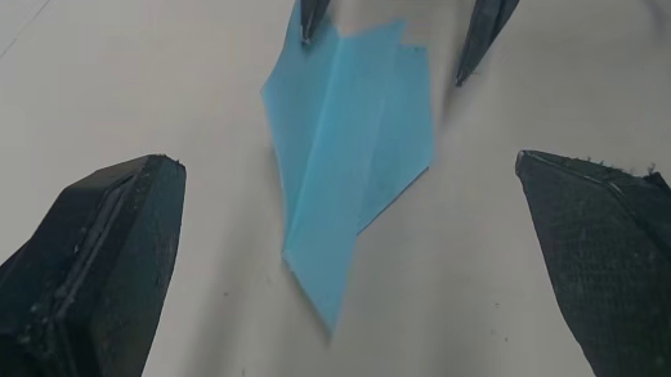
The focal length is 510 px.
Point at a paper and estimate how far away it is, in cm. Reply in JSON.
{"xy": [347, 99], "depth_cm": 23.4}
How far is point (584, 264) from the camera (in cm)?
7.8
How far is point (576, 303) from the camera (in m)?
0.081
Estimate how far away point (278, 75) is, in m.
0.230
